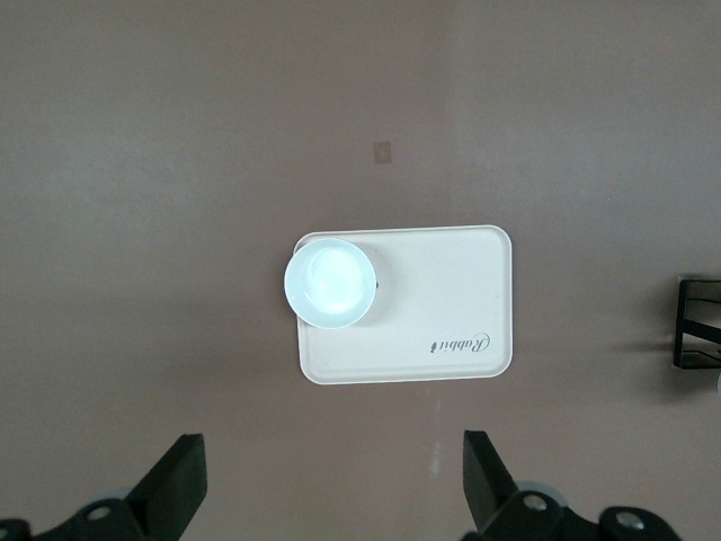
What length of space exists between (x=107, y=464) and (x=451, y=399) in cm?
52.4

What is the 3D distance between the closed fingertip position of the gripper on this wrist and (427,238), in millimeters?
474

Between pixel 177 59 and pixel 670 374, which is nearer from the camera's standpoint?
pixel 177 59

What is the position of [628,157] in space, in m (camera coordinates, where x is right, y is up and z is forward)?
(0.368, 0.165, 0.603)

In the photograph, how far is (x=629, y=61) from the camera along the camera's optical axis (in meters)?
0.588

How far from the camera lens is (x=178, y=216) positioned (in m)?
0.610

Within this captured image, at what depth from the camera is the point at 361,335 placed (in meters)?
0.629

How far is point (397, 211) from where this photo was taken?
2.003 feet

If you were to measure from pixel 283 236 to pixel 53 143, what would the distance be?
13.41 inches

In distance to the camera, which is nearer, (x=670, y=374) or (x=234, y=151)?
(x=234, y=151)

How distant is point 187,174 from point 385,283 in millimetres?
315

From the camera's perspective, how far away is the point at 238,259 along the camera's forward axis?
61.7cm

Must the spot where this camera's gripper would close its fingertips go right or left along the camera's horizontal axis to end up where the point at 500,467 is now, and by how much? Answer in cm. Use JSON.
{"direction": "right", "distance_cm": 4.9}

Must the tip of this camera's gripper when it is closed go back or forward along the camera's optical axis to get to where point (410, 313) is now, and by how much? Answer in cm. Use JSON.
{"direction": "forward", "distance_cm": 46.2}

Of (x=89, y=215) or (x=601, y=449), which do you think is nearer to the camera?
(x=89, y=215)

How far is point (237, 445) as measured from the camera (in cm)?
64.8

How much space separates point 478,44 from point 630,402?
1.837ft

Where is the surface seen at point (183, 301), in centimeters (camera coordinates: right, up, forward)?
(-25.9, -3.7, 62.3)

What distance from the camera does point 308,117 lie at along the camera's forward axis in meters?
0.595

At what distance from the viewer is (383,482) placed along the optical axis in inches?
25.86

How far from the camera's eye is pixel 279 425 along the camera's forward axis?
2.117 feet

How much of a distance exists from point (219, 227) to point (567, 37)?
0.541 meters

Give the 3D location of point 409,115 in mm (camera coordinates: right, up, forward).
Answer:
(62, 218, 595)

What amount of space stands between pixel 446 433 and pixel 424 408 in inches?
2.04

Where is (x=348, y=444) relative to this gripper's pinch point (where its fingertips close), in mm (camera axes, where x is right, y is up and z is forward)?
(-13, -190, 485)
